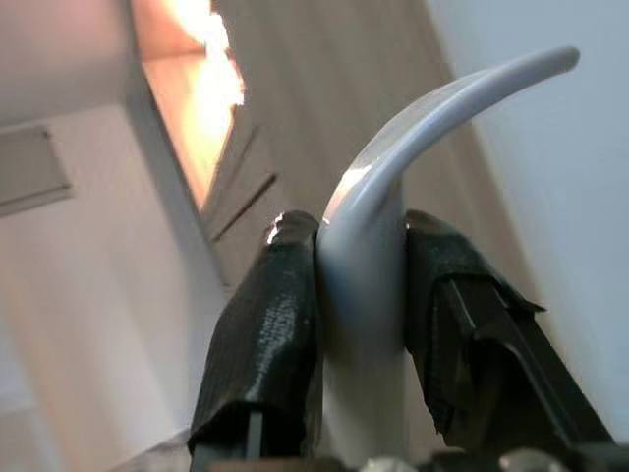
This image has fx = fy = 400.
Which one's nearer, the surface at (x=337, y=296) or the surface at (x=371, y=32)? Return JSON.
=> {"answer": "surface at (x=337, y=296)"}
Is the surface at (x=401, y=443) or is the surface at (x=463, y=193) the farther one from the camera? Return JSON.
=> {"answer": "surface at (x=463, y=193)"}
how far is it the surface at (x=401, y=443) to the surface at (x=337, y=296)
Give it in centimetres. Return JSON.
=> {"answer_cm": 4}
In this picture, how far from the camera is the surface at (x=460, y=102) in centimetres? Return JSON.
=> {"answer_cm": 7}
